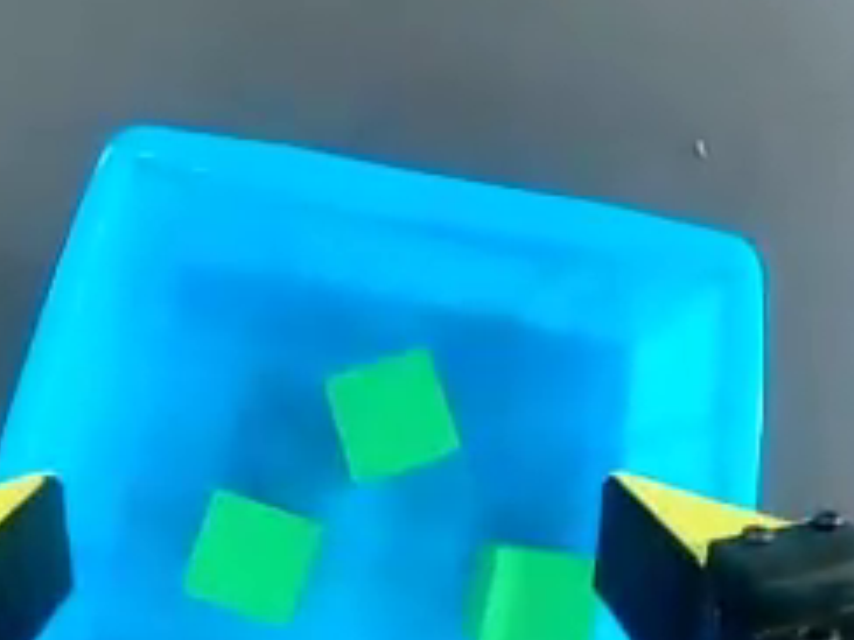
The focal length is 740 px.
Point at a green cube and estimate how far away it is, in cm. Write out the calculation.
Location: (393, 424)
Edge pixels: (339, 434), (446, 398)
Span in the image = sqrt((446 - 339)^2 + (434 - 398)^2) = 113 px
True span ≈ 2.9 cm
Depth = focal length * true span / span in the image = 740 * 2.9 / 113 = 19.0 cm
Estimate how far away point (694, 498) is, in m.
0.094
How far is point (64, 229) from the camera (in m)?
0.248
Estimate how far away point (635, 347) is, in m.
0.219
